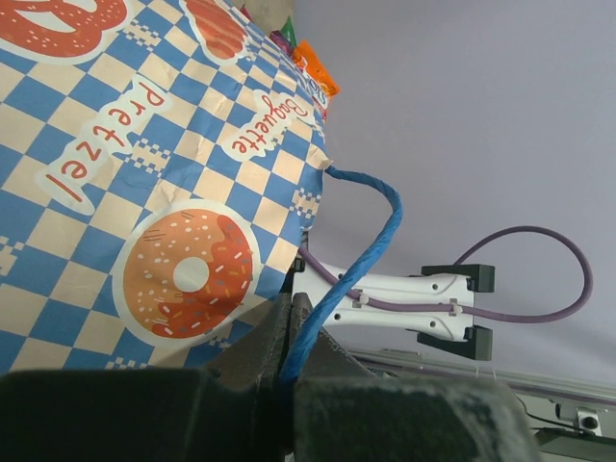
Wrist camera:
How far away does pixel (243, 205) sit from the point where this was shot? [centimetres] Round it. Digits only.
16
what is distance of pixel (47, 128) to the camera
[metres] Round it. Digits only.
0.13
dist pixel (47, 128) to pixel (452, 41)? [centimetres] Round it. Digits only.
81
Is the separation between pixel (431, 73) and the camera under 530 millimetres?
no
